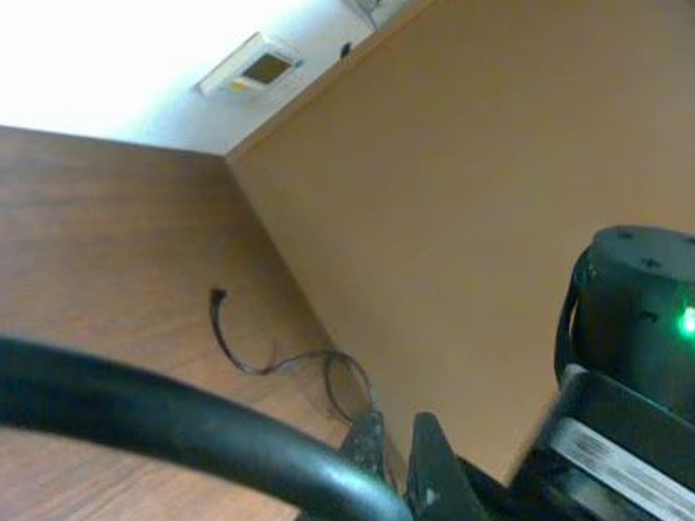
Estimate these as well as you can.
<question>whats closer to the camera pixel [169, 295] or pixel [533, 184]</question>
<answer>pixel [169, 295]</answer>
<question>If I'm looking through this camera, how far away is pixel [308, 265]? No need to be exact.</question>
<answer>101 centimetres</answer>
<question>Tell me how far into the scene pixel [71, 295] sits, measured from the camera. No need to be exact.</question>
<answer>60 centimetres</answer>
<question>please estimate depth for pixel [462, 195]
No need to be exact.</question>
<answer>88 centimetres</answer>
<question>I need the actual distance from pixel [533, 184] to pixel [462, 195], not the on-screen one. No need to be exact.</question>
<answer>12 centimetres</answer>
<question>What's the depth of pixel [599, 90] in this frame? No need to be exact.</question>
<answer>78 centimetres</answer>
